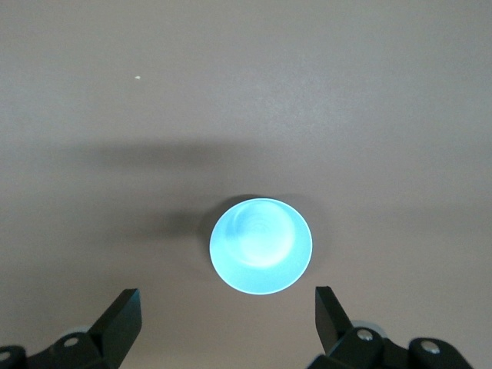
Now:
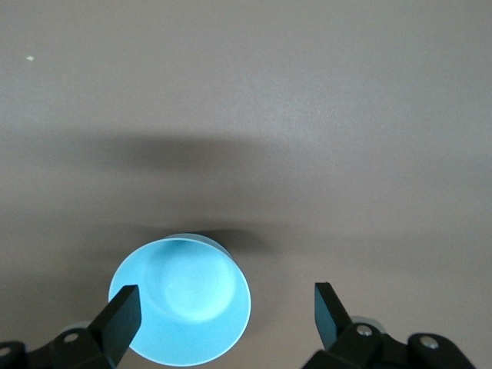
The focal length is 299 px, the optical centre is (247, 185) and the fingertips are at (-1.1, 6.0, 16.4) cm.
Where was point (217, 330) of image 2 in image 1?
[283, 270]
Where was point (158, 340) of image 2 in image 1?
[242, 279]
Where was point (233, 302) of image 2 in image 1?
[293, 250]
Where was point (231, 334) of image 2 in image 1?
[296, 270]
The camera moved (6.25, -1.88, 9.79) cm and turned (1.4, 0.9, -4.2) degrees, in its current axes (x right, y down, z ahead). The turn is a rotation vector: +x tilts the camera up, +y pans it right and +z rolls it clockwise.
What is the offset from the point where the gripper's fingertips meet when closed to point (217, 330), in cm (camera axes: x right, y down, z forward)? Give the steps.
Match in image 1: (283, 270)
Lens distortion: small
With the camera's turn undone = (283, 270) rotated by (-1.4, -0.9, 4.2) degrees = (272, 280)
Shift in x = 272 - 217 = 55 px
Pixels from centre = 272 - 247 = 25 px
Depth = (focal length * move right - pixels from centre * move ahead) / shift = (299 * 6.25 - 25 * 9.79) / 55 = (1868.75 - 244.75) / 55 = 1624 / 55 = 29.5 cm
Right of the camera ≈ -3.1 cm
Down from the camera ≈ 14.4 cm
From the fingertips = (right, down, depth) - fingertips = (-3.1, 14.4, 29.5) - (-1.1, 6.0, 16.4) = (-2.0, 8.4, 13.1) cm
Between the fingers? no
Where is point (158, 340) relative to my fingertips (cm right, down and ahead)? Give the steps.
Match in image 1: (242, 279)
Lens distortion: small
With the camera's turn undone = (242, 279) rotated by (-1.4, -0.9, 4.2) degrees = (230, 286)
Shift in x = 230 - 158 = 72 px
Pixels from centre = 230 - 247 = -17 px
Depth = (focal length * move right - pixels from centre * move ahead) / shift = (299 * 6.25 - (-17) * 9.79) / 72 = (1868.75 - (-166.43)) / 72 = 2035.18 / 72 = 28.3 cm
Right of the camera ≈ -8.6 cm
Down from the camera ≈ 14.8 cm
From the fingertips = (right, down, depth) - fingertips = (-8.6, 14.8, 28.3) - (-1.1, 6.0, 16.4) = (-7.5, 8.8, 11.9) cm
Between the fingers? no
